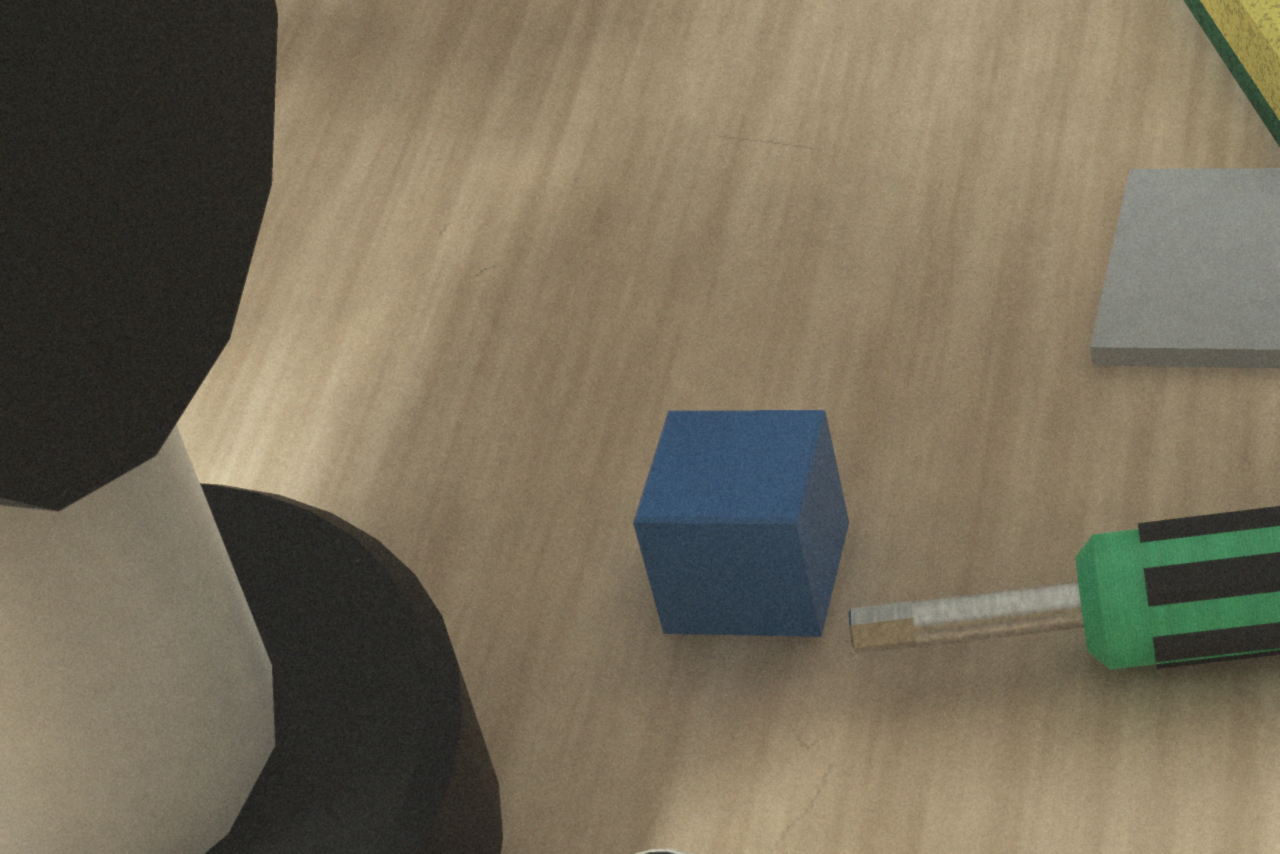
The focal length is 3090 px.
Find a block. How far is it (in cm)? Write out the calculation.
Pixel: (743, 522)
Edge pixels: (741, 410), (741, 634)
Size in pixels = 634 − 410 = 224 px
Physical size ≈ 3.6 cm
Depth = focal length × physical size / size in pixels = 3090 × 3.6 / 224 = 49.7 cm
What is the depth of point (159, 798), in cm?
43.0
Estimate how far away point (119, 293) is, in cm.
37.4
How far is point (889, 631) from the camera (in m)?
0.477
